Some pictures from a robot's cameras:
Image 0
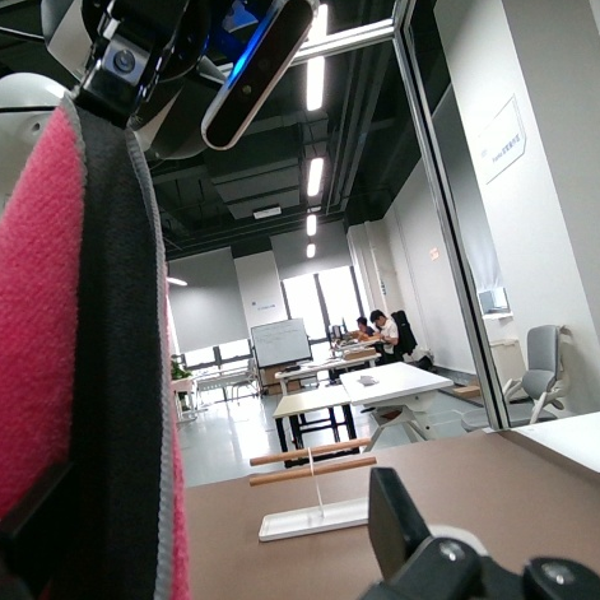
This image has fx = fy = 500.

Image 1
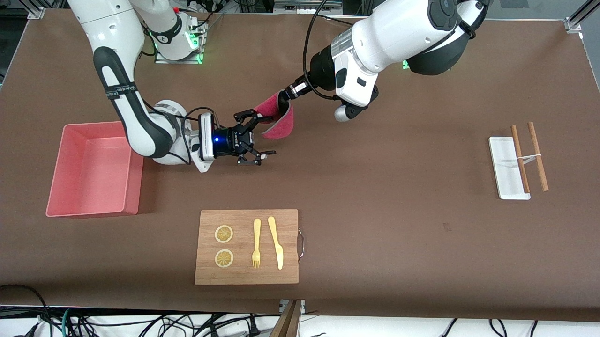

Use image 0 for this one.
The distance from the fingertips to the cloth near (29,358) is 3 inches.
